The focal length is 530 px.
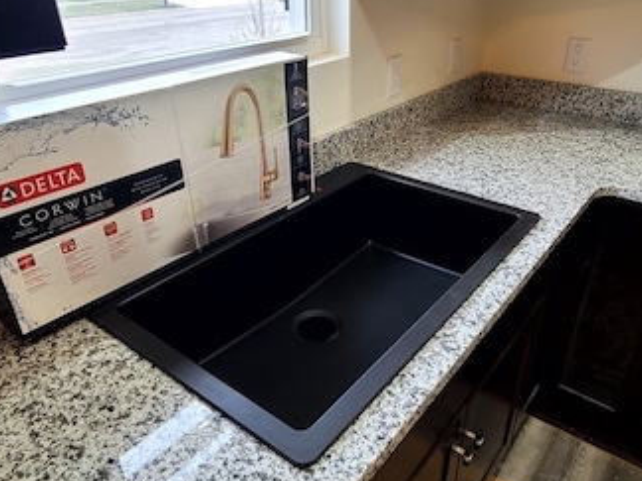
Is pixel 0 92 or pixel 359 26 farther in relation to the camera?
pixel 359 26

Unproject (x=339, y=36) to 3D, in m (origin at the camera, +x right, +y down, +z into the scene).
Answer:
(0.05, -0.51, 1.33)

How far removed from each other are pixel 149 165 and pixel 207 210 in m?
0.16

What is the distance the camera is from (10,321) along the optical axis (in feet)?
2.62

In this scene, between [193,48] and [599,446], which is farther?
[599,446]

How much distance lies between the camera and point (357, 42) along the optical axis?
135 centimetres

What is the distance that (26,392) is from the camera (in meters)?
0.72

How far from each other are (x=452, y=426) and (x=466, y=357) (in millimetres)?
191

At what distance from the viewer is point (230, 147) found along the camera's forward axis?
996 millimetres

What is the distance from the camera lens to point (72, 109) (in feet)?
2.48

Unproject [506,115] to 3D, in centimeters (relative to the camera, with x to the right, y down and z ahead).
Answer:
(64, -43, 180)

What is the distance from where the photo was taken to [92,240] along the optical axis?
2.71 ft

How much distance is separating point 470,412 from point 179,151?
710 mm

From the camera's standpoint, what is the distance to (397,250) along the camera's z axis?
1381mm

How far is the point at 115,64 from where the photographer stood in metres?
0.96

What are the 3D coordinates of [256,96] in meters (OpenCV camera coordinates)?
(-0.12, -0.27, 1.01)

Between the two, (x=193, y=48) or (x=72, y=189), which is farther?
(x=193, y=48)

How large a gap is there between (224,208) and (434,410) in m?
0.53

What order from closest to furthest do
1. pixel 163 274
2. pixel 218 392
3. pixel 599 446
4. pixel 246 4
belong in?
pixel 218 392
pixel 163 274
pixel 246 4
pixel 599 446

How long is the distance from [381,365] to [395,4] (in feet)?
3.46

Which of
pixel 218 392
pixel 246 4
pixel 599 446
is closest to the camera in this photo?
pixel 218 392

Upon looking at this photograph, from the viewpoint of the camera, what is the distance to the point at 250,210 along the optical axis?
1.09 m

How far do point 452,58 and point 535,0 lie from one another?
33 cm
